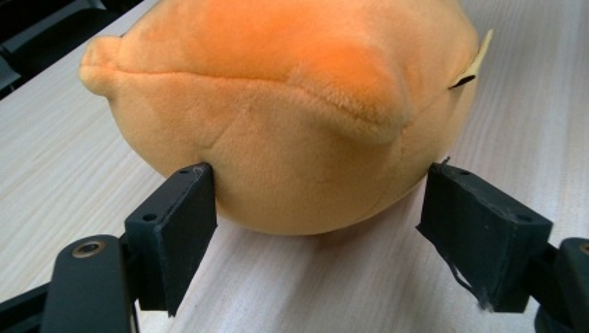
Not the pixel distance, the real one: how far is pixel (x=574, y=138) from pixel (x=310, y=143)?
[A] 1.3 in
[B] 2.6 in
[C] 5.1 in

[C] 5.1 in

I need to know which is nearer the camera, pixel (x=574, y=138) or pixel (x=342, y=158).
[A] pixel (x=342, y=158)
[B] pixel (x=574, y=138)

[A] pixel (x=342, y=158)

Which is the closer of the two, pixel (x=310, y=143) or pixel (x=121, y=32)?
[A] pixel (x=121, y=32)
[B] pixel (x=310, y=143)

[B] pixel (x=310, y=143)

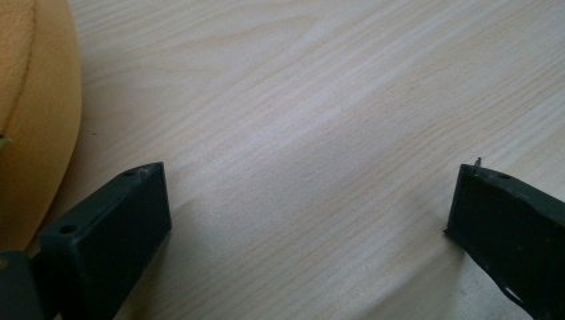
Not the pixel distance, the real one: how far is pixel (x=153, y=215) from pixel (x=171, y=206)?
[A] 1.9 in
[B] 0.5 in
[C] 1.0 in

[C] 1.0 in

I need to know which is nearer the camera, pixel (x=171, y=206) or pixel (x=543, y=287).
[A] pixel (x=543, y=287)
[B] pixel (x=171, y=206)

[A] pixel (x=543, y=287)

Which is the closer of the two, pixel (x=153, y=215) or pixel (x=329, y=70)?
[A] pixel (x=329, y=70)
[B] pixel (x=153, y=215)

[B] pixel (x=153, y=215)

